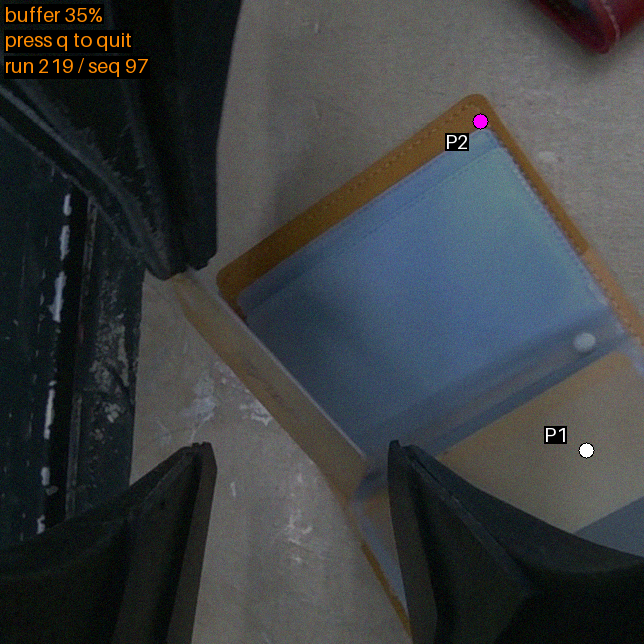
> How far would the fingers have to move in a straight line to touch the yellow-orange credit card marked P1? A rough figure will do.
My estimate: 8 centimeters.
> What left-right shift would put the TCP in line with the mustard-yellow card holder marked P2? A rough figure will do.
That's 5 centimeters to the right.
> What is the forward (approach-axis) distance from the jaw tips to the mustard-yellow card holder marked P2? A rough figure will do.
8 centimeters more.
